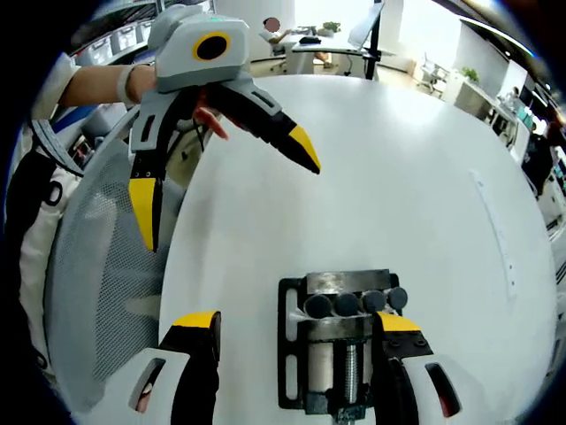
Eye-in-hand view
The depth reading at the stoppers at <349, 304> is 13 centimeters.
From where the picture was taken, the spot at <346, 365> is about 13 centimeters away.
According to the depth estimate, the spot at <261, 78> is 49 centimeters from the camera.
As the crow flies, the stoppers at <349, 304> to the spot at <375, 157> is 24 centimeters.
